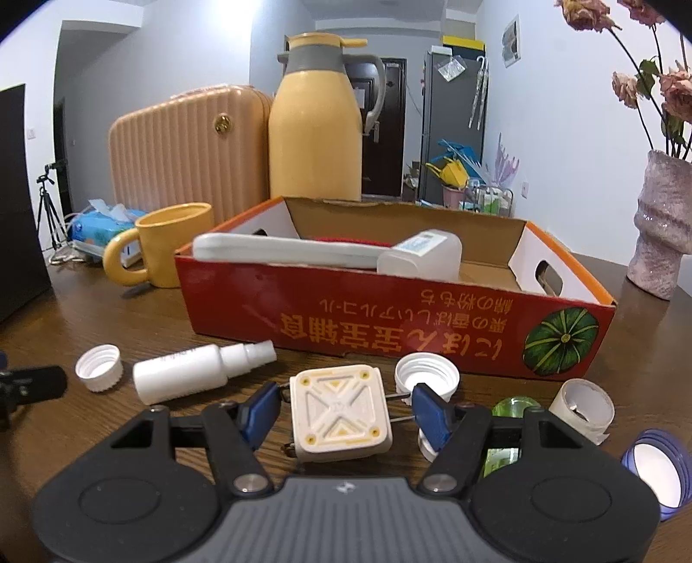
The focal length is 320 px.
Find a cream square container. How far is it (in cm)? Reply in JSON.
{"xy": [340, 414], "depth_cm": 12.4}
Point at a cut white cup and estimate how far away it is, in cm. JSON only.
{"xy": [582, 407], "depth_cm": 15.9}
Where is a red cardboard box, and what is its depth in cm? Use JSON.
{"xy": [389, 321], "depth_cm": 20.6}
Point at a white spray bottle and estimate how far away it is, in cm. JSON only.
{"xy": [195, 377], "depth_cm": 18.3}
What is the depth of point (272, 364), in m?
0.226
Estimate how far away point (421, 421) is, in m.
0.116
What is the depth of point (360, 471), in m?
0.145
